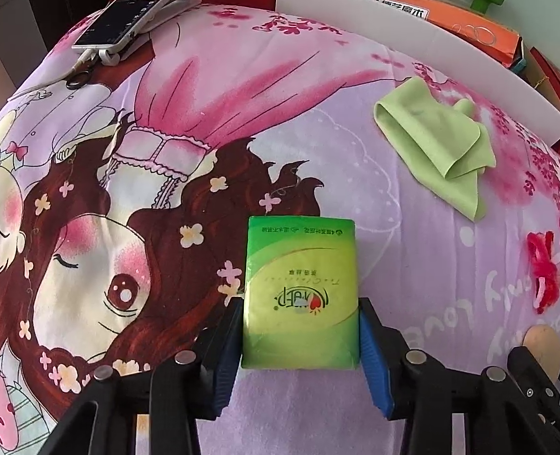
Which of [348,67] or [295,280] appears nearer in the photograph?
[295,280]

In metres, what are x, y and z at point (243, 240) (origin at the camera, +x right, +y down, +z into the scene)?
(-0.018, 0.006, 0.133)

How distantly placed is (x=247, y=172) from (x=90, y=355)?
0.13 metres

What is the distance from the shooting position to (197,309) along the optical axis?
0.389ft

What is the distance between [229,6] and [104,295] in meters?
0.31

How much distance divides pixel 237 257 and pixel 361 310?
0.06m

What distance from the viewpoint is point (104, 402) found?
0.05 m

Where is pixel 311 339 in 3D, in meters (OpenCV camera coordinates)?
(0.011, 0.041, 0.096)

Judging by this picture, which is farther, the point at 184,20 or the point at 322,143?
the point at 184,20

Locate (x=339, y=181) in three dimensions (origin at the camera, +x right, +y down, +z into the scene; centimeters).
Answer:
(3.2, -2.5, 15.1)

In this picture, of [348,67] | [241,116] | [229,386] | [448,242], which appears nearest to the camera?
[229,386]

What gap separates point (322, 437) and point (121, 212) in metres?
0.15

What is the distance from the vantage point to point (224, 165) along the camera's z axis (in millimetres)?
149

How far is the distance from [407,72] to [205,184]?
20.0 centimetres

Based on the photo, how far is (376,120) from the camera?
0.17 m

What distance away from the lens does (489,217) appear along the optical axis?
0.15m

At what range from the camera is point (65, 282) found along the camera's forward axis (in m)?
0.12

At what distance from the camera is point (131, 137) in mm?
151

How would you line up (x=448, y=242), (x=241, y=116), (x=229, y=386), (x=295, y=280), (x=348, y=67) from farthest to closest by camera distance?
(x=348, y=67), (x=241, y=116), (x=448, y=242), (x=295, y=280), (x=229, y=386)

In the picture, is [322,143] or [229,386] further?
[322,143]

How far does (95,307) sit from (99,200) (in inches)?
2.32

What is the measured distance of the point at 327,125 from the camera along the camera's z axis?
166 millimetres

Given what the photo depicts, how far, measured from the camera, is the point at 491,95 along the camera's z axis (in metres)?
0.23
